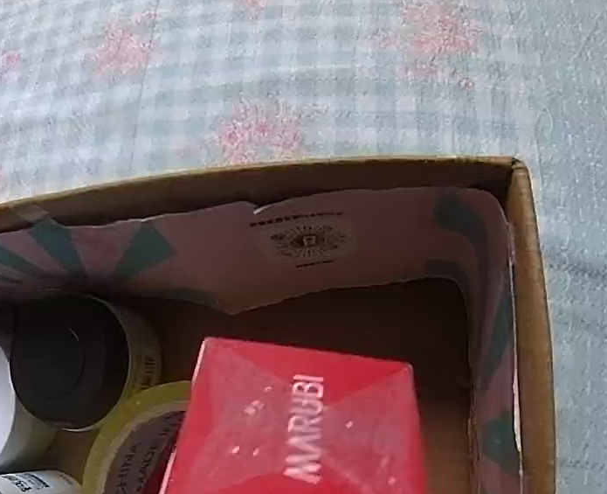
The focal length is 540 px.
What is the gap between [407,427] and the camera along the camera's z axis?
3.43 inches

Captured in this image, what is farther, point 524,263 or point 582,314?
point 582,314

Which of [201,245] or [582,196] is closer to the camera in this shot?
[201,245]

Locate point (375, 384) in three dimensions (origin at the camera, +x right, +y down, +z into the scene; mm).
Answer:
(13, 25, 95)

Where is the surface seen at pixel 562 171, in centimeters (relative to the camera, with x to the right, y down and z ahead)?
(11.2, -3.8, 21.4)

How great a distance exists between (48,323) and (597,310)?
22.0 centimetres

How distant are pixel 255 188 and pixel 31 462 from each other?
0.169 metres

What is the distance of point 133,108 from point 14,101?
9.1 centimetres

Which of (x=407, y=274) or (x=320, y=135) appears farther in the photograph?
(x=320, y=135)

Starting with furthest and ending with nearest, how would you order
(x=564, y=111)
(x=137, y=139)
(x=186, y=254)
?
1. (x=137, y=139)
2. (x=564, y=111)
3. (x=186, y=254)

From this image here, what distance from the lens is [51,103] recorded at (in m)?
0.278

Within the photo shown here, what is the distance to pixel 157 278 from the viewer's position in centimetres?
18.8

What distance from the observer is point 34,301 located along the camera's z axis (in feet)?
0.727

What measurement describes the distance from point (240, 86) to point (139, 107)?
0.176ft

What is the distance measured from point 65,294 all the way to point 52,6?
0.218 meters

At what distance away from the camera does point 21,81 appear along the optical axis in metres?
0.290

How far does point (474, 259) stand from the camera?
0.163 m

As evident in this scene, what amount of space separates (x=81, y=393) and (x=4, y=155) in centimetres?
17.2

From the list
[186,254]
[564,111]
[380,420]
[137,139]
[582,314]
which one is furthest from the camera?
[137,139]

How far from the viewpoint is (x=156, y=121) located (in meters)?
0.257

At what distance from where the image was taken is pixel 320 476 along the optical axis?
7.7 cm

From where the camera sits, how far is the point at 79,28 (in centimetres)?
29.2

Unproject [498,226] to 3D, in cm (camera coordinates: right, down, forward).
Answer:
(4.9, -0.7, 13.2)
